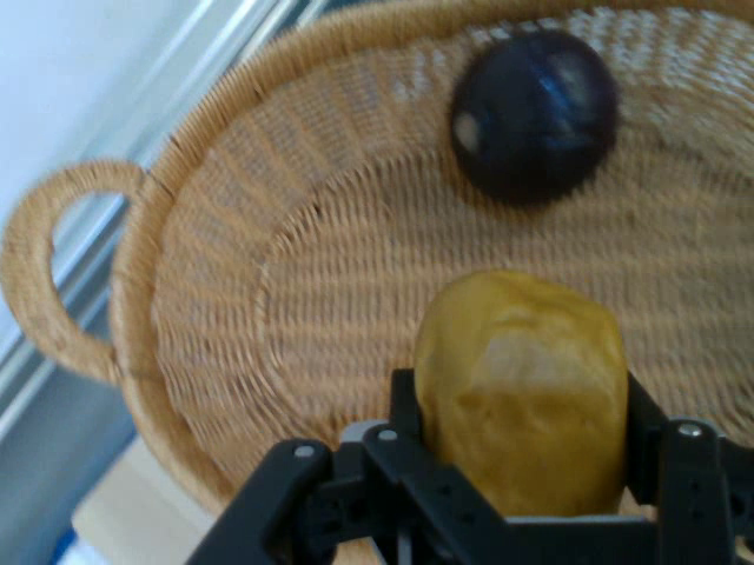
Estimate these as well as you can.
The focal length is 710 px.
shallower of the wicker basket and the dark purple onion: the dark purple onion
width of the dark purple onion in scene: 7.8 cm
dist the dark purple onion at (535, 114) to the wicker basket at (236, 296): 18.0 cm
